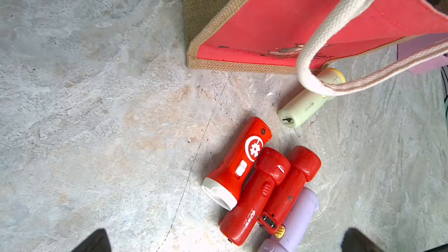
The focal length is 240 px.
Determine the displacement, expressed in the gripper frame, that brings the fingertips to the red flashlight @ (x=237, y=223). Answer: 16 mm to the right, 173 mm down and 138 mm forward.
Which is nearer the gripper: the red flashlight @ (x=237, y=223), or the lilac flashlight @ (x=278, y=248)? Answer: The red flashlight.
